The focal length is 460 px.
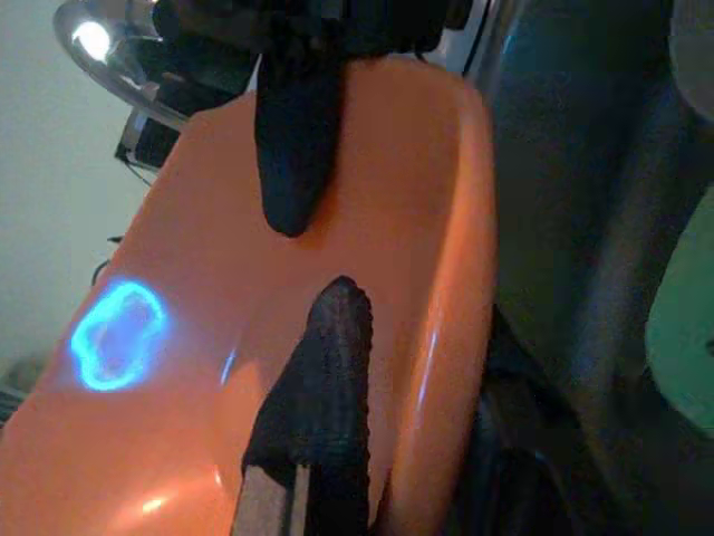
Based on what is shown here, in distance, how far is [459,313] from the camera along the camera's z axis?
6.7 centimetres

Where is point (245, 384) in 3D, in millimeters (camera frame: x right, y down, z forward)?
(-49, 49, 192)

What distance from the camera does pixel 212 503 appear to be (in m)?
0.179

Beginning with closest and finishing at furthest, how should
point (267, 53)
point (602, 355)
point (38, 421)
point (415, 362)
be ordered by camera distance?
point (415, 362) → point (267, 53) → point (38, 421) → point (602, 355)

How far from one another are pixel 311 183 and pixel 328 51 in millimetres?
44

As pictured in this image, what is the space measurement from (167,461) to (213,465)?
0.071 ft

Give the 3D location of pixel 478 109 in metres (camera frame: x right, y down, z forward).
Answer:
(0.024, -0.032, 0.091)

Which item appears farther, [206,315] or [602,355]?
[602,355]

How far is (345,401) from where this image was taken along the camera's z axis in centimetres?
6.3

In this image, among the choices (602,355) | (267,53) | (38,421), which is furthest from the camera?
(602,355)

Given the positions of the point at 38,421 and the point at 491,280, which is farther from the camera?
the point at 38,421

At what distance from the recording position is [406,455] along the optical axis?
6.0cm

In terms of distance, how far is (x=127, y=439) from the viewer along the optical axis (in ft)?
0.643

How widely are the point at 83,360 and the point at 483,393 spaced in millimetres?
200

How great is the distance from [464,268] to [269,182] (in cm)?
11.4

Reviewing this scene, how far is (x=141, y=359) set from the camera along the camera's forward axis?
0.683 feet

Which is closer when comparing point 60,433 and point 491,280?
point 491,280

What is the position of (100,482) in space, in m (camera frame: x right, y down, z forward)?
(-0.109, 0.089, 0.186)

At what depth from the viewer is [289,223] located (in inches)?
6.68

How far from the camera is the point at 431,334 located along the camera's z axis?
65 millimetres

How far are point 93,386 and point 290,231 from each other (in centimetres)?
11.9

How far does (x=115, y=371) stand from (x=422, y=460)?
0.190 metres

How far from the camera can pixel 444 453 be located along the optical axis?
62 mm
